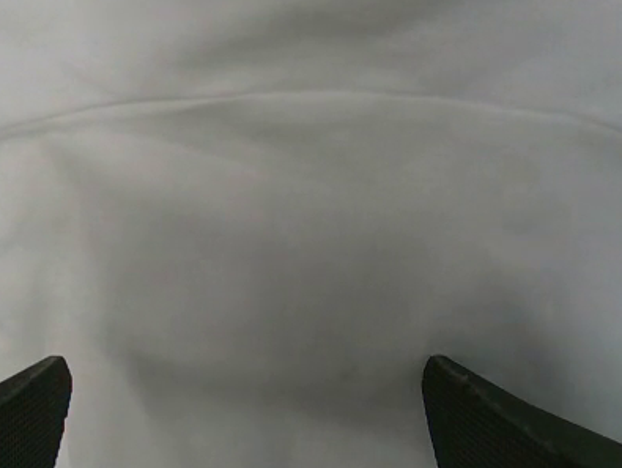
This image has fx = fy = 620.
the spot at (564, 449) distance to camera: 9.0 cm
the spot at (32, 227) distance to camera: 17.6 cm
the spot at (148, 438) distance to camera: 19.4 cm
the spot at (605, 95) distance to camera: 13.0 cm
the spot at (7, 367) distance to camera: 20.0 cm
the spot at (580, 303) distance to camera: 14.5 cm
